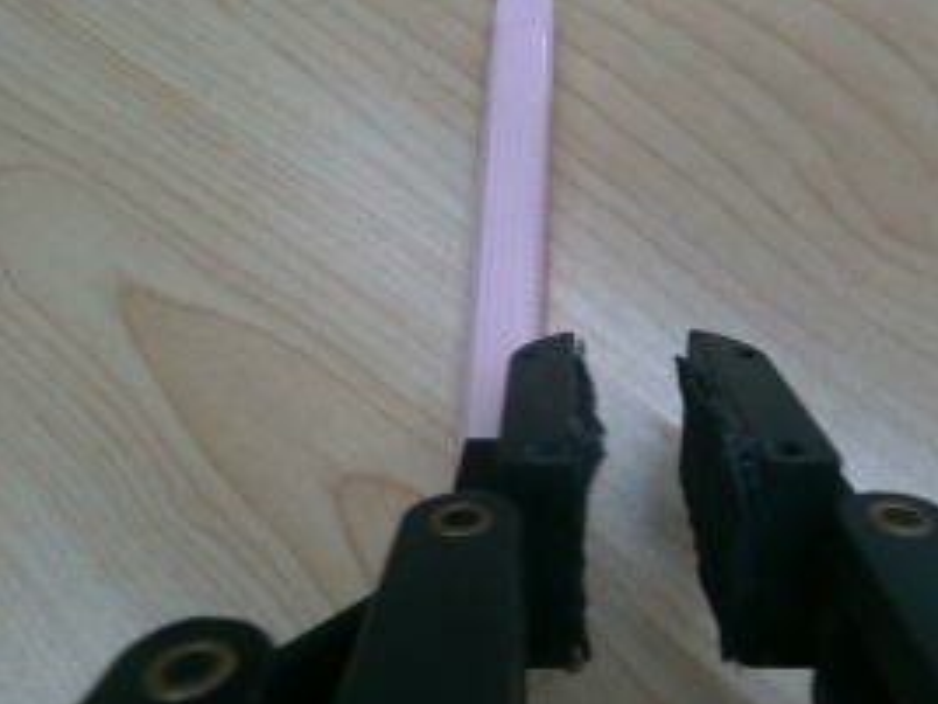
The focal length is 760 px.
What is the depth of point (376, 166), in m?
0.147
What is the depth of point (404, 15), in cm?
16.0
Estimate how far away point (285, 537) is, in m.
0.123
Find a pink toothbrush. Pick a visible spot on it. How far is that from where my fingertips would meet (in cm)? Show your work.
Where the fingertips would meet: pixel (626, 397), depth ≈ 11.2 cm
Pink toothbrush: pixel (509, 320), depth ≈ 13.2 cm
Ahead = object depth − fingertip depth = 13.2 − 11.2 = 2.0 cm
Right of the fingertips ≈ -1.9 cm
Down from the fingertips ≈ -1.2 cm
Straight-line distance = √(ahead² + right² + down²) = √(2.0² + (-1.9)² + (-1.2)²) = 3.0 cm
